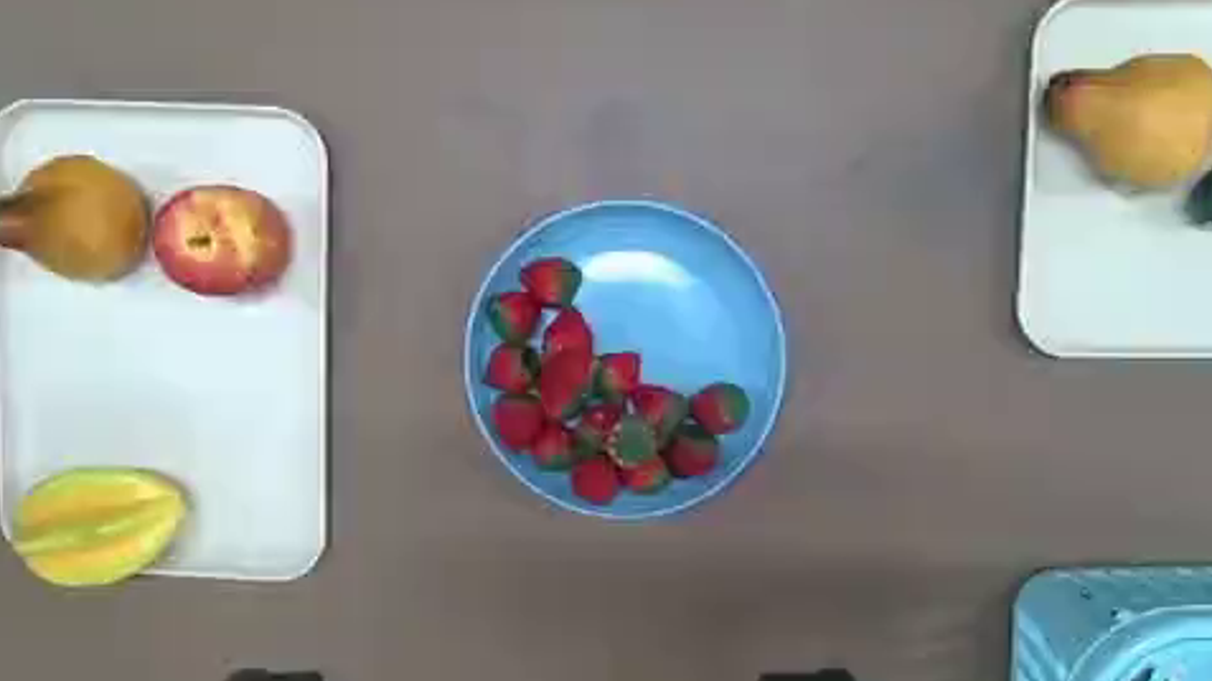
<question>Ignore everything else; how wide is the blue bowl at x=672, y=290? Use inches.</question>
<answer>7.8</answer>
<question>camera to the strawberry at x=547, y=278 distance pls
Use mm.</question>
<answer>598</answer>
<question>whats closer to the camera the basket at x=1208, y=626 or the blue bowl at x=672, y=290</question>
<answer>basket</answer>
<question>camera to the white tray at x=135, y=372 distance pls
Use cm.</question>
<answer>64.6</answer>
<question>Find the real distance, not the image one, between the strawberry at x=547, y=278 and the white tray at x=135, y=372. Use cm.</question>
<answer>28.5</answer>
